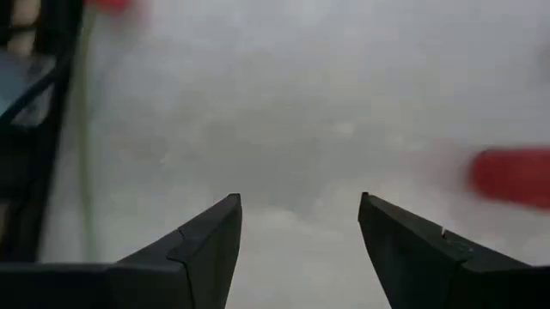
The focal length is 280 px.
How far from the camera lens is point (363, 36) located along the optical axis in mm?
245

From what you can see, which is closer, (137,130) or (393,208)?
(393,208)

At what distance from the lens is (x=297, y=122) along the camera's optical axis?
24.6 centimetres

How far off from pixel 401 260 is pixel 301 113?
7.18 inches

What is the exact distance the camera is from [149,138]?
239 mm

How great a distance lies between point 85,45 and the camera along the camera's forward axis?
0.23 meters

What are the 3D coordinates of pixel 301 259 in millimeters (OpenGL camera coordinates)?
(22, -93, -253)

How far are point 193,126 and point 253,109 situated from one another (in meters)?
0.05

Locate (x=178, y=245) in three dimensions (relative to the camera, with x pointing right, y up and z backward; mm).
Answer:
(-23, -21, -65)

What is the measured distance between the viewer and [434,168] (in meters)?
0.26

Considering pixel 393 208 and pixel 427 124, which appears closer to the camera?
pixel 393 208

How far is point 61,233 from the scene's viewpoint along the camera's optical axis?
239 millimetres

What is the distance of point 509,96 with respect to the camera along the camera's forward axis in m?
0.26

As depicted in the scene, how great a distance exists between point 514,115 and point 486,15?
0.312 ft

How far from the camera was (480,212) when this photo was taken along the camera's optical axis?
0.26 metres

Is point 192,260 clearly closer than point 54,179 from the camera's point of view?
Yes

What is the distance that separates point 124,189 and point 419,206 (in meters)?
0.27
